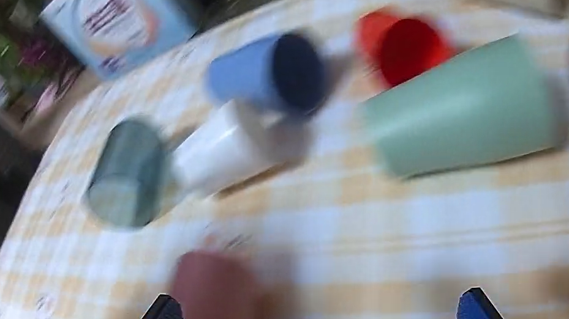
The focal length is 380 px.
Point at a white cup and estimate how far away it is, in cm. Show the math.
Position in the image: (232, 148)
Edge pixels: (207, 118), (239, 182)
Apparent size = √((239 − 207)² + (182 − 118)²) = 72 px
Actual size ≈ 5.4 cm
Distance = focal length × actual size / apparent size = 380 × 5.4 / 72 = 28.5 cm
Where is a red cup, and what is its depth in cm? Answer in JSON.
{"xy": [402, 46], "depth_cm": 26.1}
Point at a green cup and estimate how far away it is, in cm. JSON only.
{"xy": [484, 107], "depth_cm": 18.3}
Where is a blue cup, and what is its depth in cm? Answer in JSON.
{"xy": [277, 74], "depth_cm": 28.8}
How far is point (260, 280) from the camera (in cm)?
25.0
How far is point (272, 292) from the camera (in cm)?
24.0
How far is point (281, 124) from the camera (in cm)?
32.9
